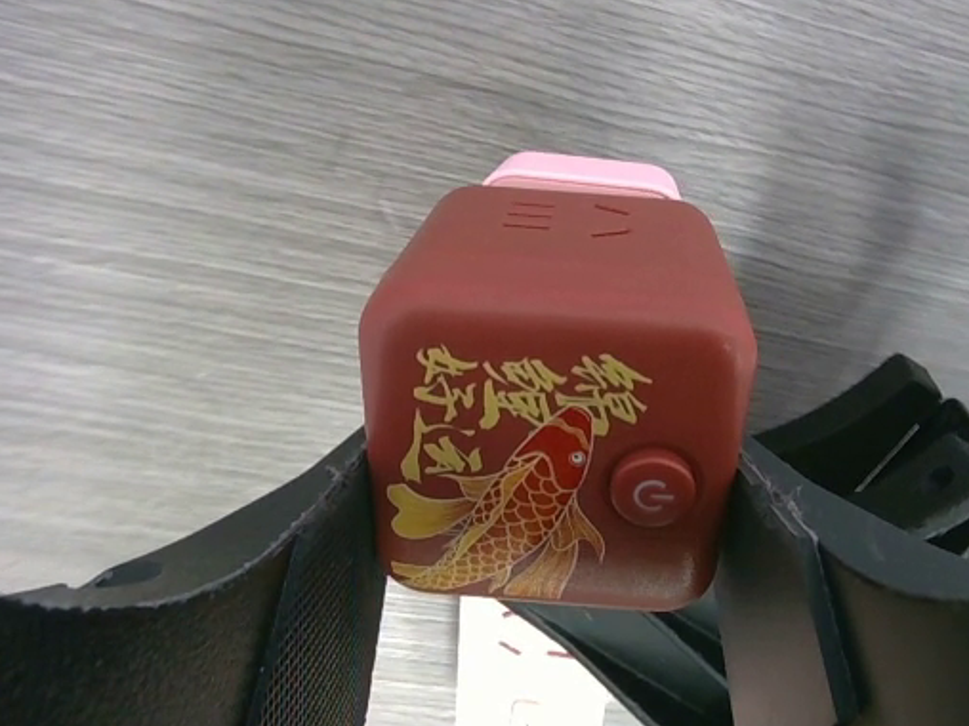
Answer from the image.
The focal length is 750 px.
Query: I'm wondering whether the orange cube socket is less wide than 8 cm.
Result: yes
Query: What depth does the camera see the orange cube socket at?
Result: around 10.1 cm
